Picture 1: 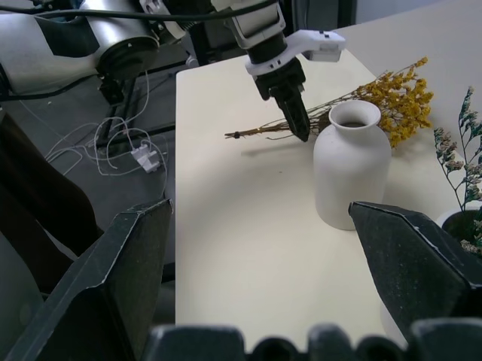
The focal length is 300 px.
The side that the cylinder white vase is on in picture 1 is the right.
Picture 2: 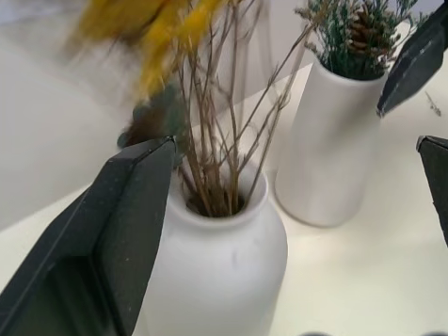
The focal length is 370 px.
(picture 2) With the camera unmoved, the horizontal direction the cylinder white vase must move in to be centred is left.
